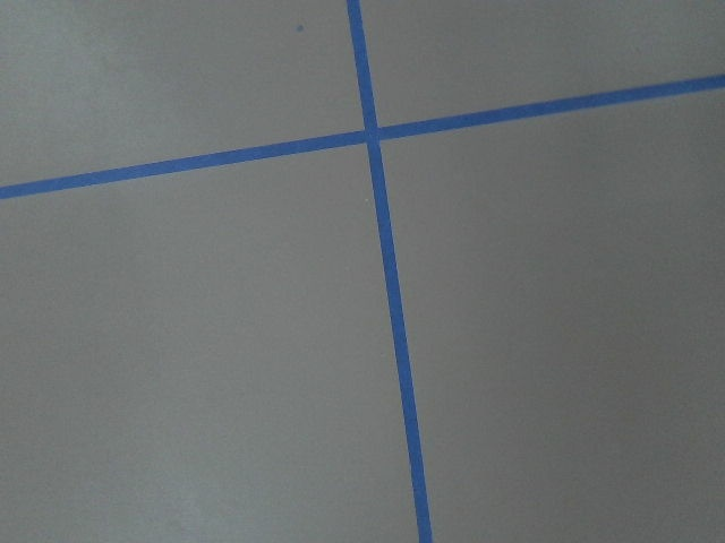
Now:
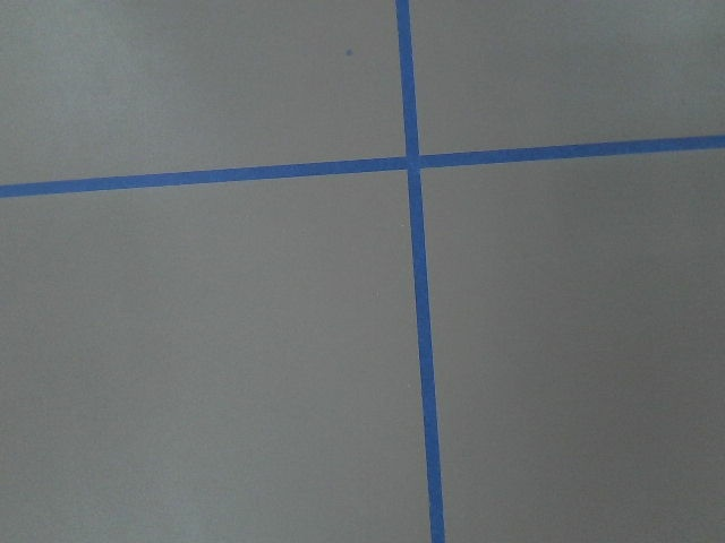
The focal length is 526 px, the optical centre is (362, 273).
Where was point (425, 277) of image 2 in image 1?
[392, 247]
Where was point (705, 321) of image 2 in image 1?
[665, 268]
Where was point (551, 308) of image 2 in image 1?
[515, 267]
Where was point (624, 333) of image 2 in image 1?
[587, 285]
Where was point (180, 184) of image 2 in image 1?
[149, 176]
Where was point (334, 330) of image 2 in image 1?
[309, 305]
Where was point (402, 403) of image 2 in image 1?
[379, 368]
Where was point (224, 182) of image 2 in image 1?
[191, 170]
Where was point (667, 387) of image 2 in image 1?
[631, 334]
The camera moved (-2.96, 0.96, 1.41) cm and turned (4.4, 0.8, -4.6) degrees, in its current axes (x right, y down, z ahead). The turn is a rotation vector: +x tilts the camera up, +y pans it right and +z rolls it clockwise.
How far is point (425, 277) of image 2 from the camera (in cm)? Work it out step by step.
Match in image 1: (392, 247)
Lens distortion: small
With the camera's turn undone = (392, 247) rotated by (-4.4, -0.8, 4.6) degrees = (385, 290)
Shift in x = 385 - 425 = -40 px
Pixels from centre = 385 - 362 = 23 px
Depth = (focal length * move right - pixels from centre * move ahead) / shift = (526 * (-2.96) - 23 * 1.41) / (-40) = (-1556.96 - 32.43) / (-40) = -1589.39 / (-40) = 39.7 cm
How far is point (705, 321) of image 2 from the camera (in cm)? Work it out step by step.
Match in image 1: (665, 268)
Lens distortion: small
With the camera's turn undone = (665, 268) rotated by (-4.4, -0.8, 4.6) degrees = (654, 332)
Shift in x = 654 - 705 = -51 px
Pixels from centre = 654 - 362 = 292 px
Depth = (focal length * move right - pixels from centre * move ahead) / shift = (526 * (-2.96) - 292 * 1.41) / (-51) = (-1556.96 - 411.72) / (-51) = -1968.68 / (-51) = 38.6 cm
